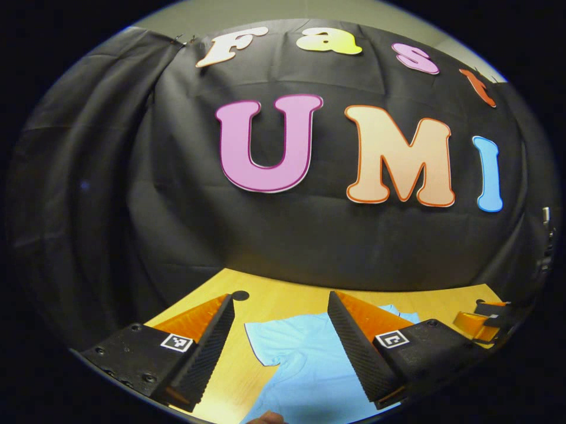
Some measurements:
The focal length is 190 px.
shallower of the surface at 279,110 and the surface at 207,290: The surface at 279,110
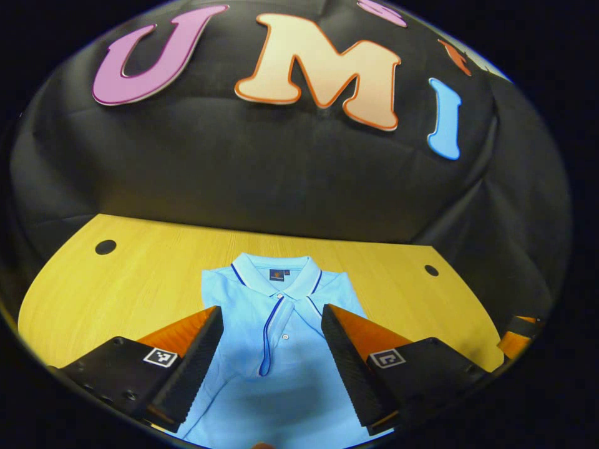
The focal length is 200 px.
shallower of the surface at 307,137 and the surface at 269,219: The surface at 307,137
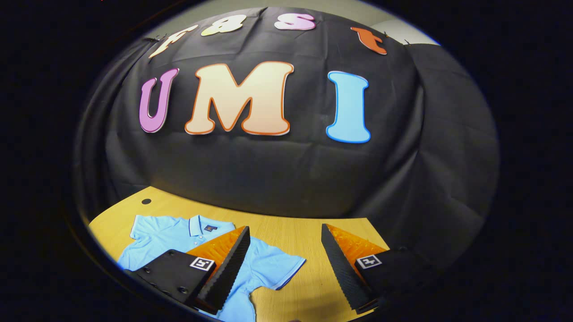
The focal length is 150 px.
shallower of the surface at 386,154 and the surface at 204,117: The surface at 204,117
